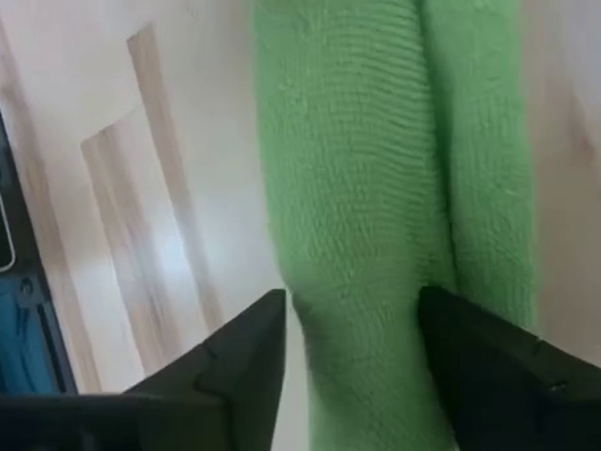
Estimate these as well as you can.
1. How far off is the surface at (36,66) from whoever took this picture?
20.0cm
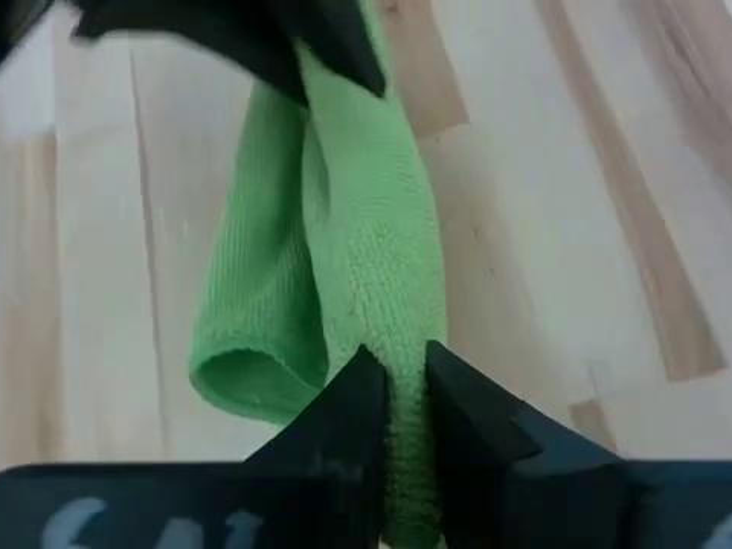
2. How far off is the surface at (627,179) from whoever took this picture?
15.3cm
